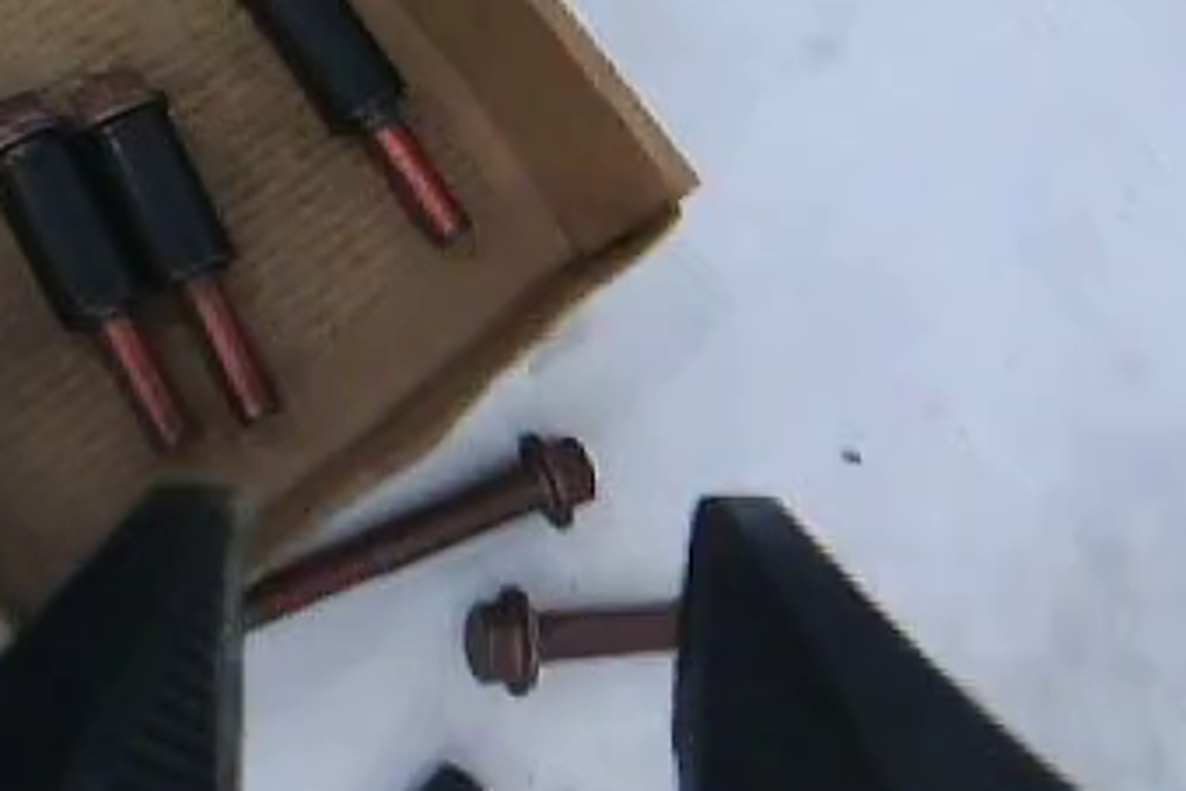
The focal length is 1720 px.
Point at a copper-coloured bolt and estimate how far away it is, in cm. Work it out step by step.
Location: (551, 481)
Edges: (289, 564), (592, 466)
Apparent span = √((592 − 289)² + (564 − 466)²) = 318 px
Real span ≈ 6.1 cm
Depth = focal length × real span / apparent span = 1720 × 6.1 / 318 = 33.0 cm
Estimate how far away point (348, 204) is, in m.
0.351
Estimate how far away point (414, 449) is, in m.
0.316
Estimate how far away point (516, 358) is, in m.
0.324
